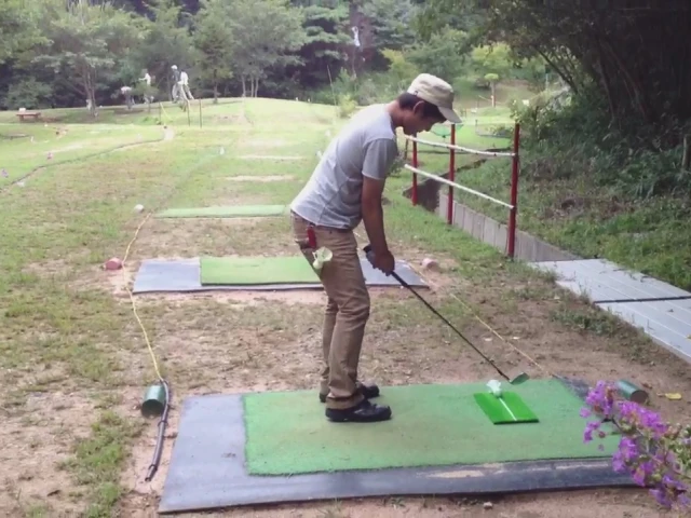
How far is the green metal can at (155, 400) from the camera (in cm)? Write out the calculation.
Opposite edges: (153, 383), (153, 416)
Real span ≈ 13.1 cm
Apparent span = 416 - 383 = 33 px
Focal length ≈ 800 px
Depth = focal length · real span / apparent span = 800 · 13.1 / 33 = 317.6 cm
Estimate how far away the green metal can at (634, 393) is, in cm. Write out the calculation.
Opposite edges: (615, 383), (648, 400)
Real span ≈ 15.5 cm
Apparent span = √((648 - 615)² + (400 - 383)²) = 37 px
Depth = focal length · real span / apparent span = 800 · 15.5 / 37 = 335.1 cm
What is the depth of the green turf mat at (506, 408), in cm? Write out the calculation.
Opposite edges: (474, 395), (538, 421)
Real span ≈ 28.3 cm
Apparent span = √((538 - 474)² + (421 - 395)²) = 69 px
Depth = focal length · real span / apparent span = 800 · 28.3 / 69 = 328.1 cm
